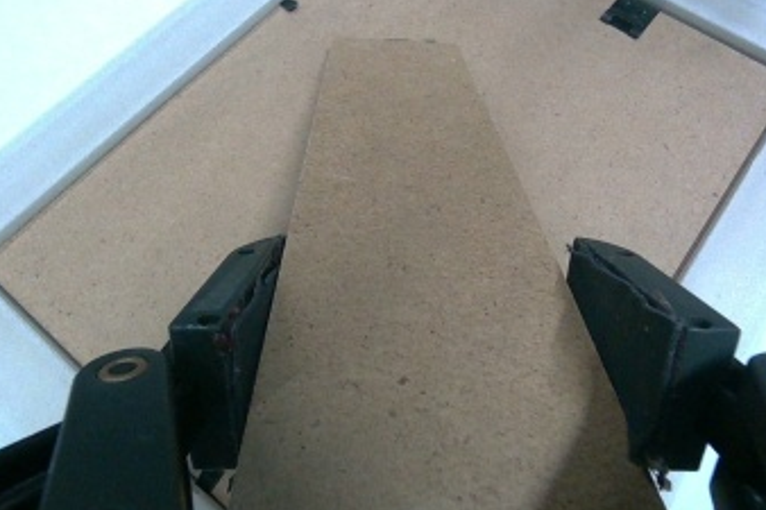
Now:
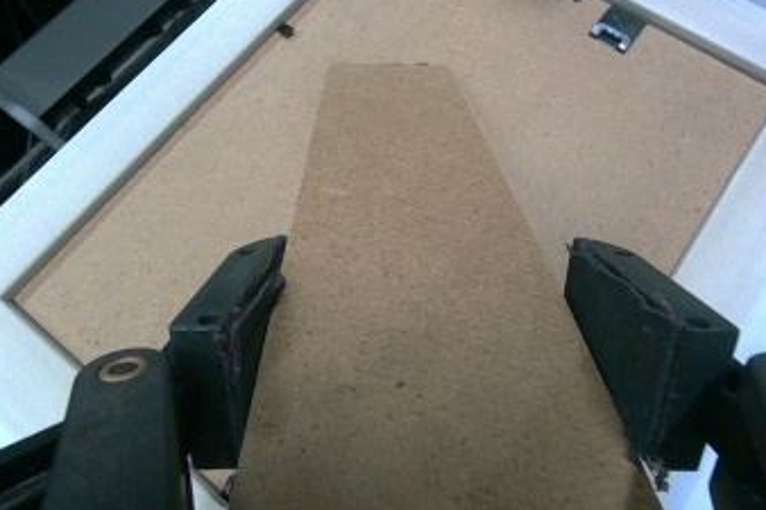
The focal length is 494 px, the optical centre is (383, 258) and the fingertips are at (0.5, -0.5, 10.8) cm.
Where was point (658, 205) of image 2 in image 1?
[674, 188]
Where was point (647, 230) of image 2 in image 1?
[662, 212]
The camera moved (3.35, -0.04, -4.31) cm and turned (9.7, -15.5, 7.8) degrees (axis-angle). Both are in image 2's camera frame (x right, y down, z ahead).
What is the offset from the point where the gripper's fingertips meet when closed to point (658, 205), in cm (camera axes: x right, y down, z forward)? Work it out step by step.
Same point in image 1: (674, 188)
Lens distortion: small
Corrected for the turn = (674, 188) rotated by (-9.7, 15.5, -7.8) degrees = (875, 209)
Parallax in x = 875 - 658 = 217 px
Pixels from centre = 875 - 383 = 492 px
Depth = (focal length × move right - pixels from centre × move ahead) / parallax = (494 × 3.35 - 492 × (-4.31)) / 217 = (1654.9 - (-2120.52)) / 217 = 3775.42 / 217 = 17.4 cm
Right of the camera = (x - centre x) × depth / focal length = (658 - 383) × 17.4 / 494 = 9.7 cm
Down from the camera = (y - centre y) × depth / focal length = (205 - 258) × 17.4 / 494 = -1.9 cm
From the fingertips = (right, down, depth) - fingertips = (9.7, -1.9, 17.4) - (0.5, -0.5, 10.8) = (9.2, -1.4, 6.6) cm
Between the fingers? no
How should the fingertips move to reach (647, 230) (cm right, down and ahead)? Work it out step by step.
Same point in image 1: (662, 212)
Lens distortion: small
Corrected for the turn = (662, 212) rotated by (-9.7, 15.5, -7.8) degrees = (866, 239)
Parallax in x = 866 - 647 = 219 px
Pixels from centre = 866 - 383 = 483 px
Depth = (focal length × move right - pixels from centre × move ahead) / parallax = (494 × 3.35 - 483 × (-4.31)) / 219 = (1654.9 - (-2081.73)) / 219 = 3736.63 / 219 = 17.1 cm
Right of the camera = (x - centre x) × depth / focal length = (647 - 383) × 17.1 / 494 = 9.1 cm
Down from the camera = (y - centre y) × depth / focal length = (230 - 258) × 17.1 / 494 = -1.0 cm
From the fingertips = (right, down, depth) - fingertips = (9.1, -1.0, 17.1) - (0.5, -0.5, 10.8) = (8.6, -0.5, 6.3) cm
Between the fingers? no
